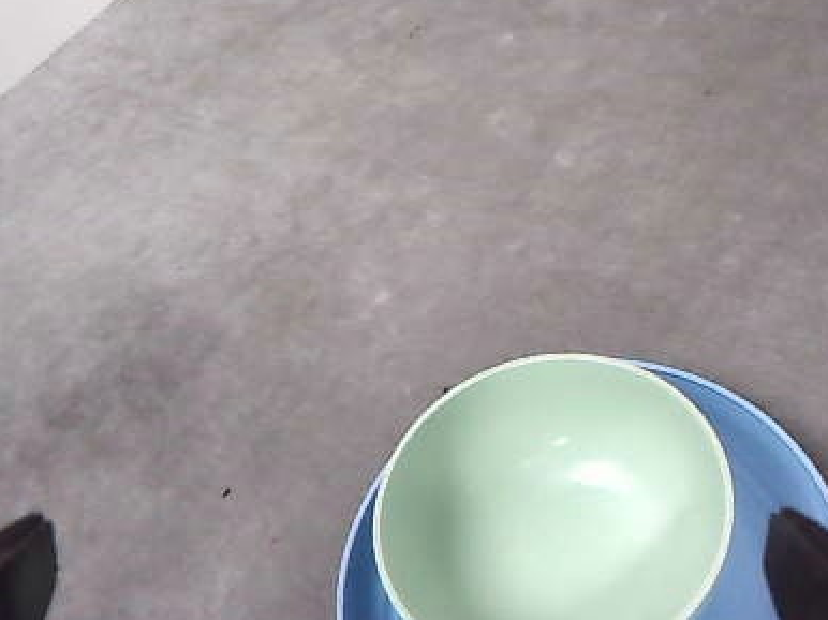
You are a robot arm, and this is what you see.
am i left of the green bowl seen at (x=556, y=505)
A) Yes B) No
A
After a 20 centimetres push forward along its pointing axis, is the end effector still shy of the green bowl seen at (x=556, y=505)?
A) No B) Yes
B
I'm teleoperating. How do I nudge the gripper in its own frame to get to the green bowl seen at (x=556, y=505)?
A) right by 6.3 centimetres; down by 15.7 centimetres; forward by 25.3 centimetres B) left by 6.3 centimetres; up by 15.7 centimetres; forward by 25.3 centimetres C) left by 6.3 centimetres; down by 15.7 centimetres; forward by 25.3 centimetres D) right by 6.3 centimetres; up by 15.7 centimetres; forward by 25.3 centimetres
A
